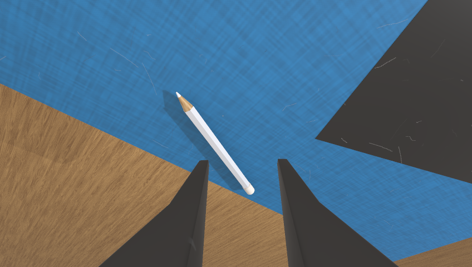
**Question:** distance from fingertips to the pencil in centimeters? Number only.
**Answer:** 7.8

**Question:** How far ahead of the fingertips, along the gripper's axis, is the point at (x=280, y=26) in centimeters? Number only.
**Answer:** 6.9

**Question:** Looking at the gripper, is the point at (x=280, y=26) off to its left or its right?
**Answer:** right

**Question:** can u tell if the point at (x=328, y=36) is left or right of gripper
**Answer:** right

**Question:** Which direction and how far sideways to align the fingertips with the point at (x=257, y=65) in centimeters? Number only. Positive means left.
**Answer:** -1.0

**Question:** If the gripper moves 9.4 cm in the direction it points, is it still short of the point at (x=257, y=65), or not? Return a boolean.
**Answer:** false

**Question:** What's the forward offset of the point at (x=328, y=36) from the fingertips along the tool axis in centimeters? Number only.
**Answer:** 6.9

